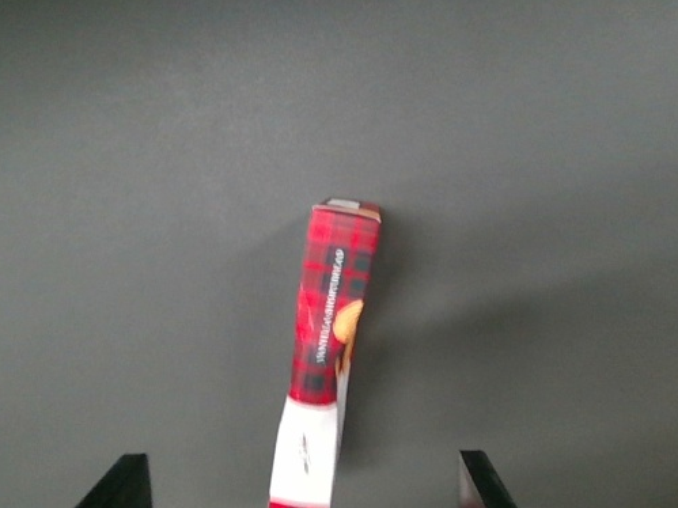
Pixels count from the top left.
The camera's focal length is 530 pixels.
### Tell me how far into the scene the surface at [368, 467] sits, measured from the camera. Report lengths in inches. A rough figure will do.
17 inches

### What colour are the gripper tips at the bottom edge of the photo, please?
Black.

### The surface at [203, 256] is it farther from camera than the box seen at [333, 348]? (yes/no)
Yes

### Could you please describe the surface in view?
It is a plain, smooth grey surface with some soft shadows across it.

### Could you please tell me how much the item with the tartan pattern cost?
Sorry, the photo can't show its price.

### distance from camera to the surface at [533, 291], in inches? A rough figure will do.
16 inches

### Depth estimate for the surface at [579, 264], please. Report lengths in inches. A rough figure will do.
16 inches

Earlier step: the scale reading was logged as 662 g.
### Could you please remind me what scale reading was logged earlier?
It was 662 g.

